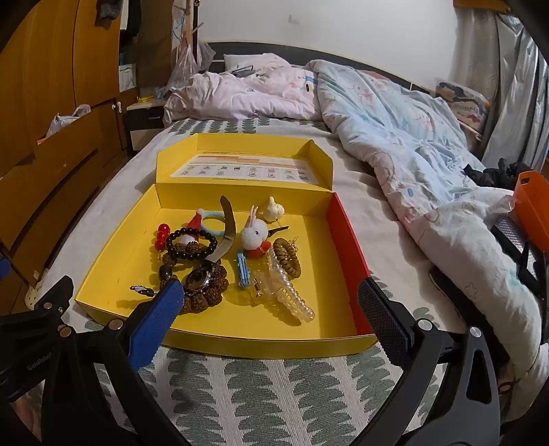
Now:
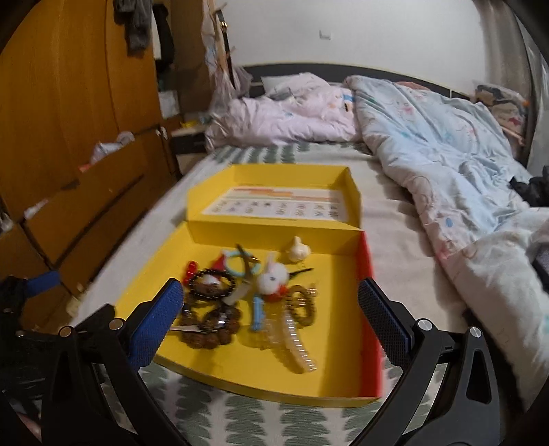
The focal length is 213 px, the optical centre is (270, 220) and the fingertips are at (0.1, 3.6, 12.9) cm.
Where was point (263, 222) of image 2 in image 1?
[236, 183]
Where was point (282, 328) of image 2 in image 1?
[272, 282]
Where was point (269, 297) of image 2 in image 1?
[252, 253]
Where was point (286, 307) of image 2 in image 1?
[275, 259]
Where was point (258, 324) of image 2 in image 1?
[246, 280]
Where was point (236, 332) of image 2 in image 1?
[224, 291]
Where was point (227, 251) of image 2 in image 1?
[202, 211]
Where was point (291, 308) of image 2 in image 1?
[279, 260]
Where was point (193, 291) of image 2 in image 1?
[171, 251]
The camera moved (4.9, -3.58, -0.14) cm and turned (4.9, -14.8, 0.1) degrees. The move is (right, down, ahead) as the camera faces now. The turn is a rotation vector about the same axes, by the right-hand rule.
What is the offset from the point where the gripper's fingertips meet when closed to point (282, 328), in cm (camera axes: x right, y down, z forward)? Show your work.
In image 1: (272, 282)
Lens distortion: small
With the camera's turn undone = (272, 282) rotated by (-4.9, 14.8, -0.1) degrees = (330, 305)
Disparity in x = 330 - 282 = 48 px
Pixels from centre = 330 - 270 = 60 px
Depth = (focal length * move right - pixels from centre * move ahead) / disparity = (213 * 4.9 - 60 * (-0.14)) / 48 = (1043.7 - (-8.4)) / 48 = 1052.1 / 48 = 21.9 cm
Right of the camera: about 1.3 cm
Down from the camera: about 12.3 cm
From the fingertips = (right, down, depth) - fingertips = (1.3, 12.3, 21.9) - (0.1, 3.6, 12.9) = (1.2, 8.7, 9.0) cm
Between the fingers? no
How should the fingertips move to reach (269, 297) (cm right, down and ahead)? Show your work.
In image 1: (252, 253)
Lens distortion: small
With the camera's turn undone = (252, 253) rotated by (-4.9, 14.8, -0.1) degrees = (308, 273)
Disparity in x = 308 - 269 = 39 px
Pixels from centre = 308 - 270 = 38 px
Depth = (focal length * move right - pixels from centre * move ahead) / disparity = (213 * 4.9 - 38 * (-0.14)) / 39 = (1043.7 - (-5.32)) / 39 = 1049.02 / 39 = 26.9 cm
Right of the camera: about -0.2 cm
Down from the camera: about 10.2 cm
From the fingertips = (right, down, depth) - fingertips = (-0.2, 10.2, 26.9) - (0.1, 3.6, 12.9) = (-0.3, 6.6, 14.0) cm
Between the fingers? no
